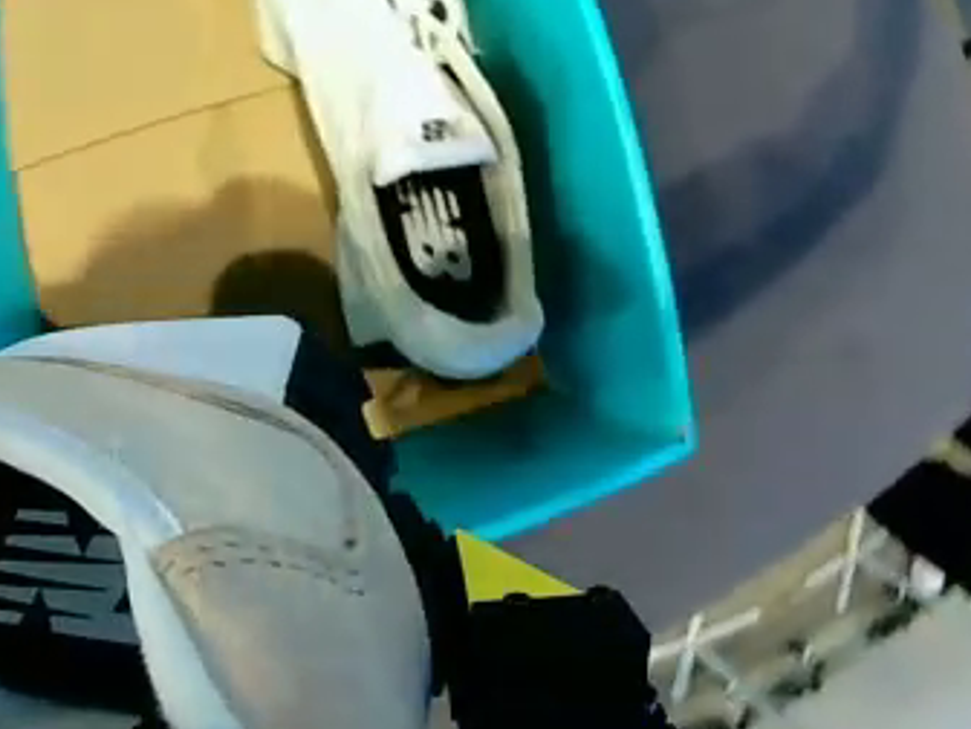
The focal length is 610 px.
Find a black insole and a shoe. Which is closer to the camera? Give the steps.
Black insole: pixel (440, 221), depth ≈ 30.4 cm
Shoe: pixel (362, 13), depth ≈ 25.2 cm
Comparison: 25.2 < 30.4
Closer: shoe
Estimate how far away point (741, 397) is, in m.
0.40
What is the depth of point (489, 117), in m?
0.25
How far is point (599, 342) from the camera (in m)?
0.29
